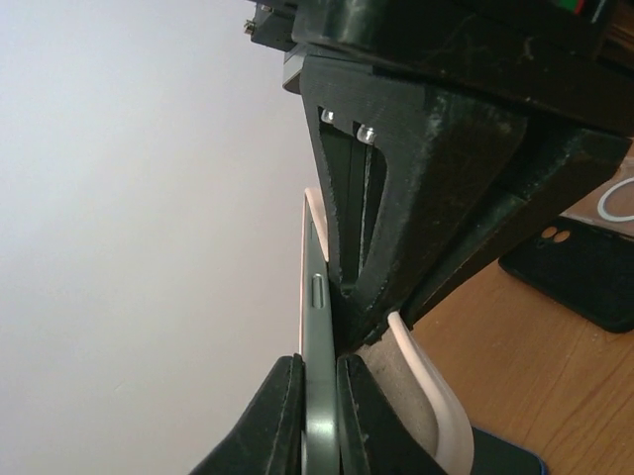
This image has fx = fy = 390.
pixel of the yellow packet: not visible
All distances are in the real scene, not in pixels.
point column 307, row 106 / point column 357, row 287 distance: 51mm
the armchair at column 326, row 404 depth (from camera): not in this picture
